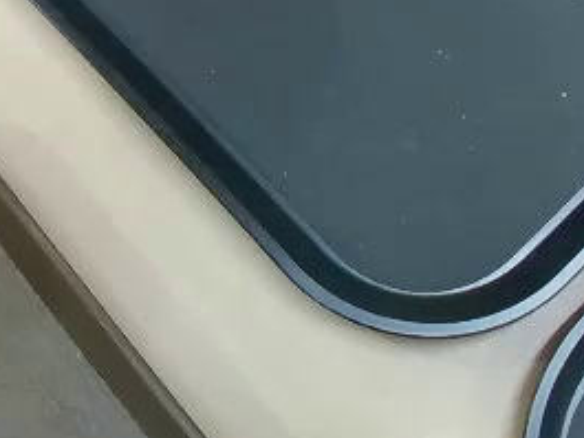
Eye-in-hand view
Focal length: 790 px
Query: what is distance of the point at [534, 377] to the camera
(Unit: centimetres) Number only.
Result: 23.8
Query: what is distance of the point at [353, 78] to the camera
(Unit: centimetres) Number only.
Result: 26.1
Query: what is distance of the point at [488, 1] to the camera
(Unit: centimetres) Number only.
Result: 26.5
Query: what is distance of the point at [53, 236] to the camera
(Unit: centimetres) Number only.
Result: 25.8
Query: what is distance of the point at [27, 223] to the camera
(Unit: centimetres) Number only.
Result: 24.5
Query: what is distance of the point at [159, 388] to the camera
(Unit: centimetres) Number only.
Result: 23.2
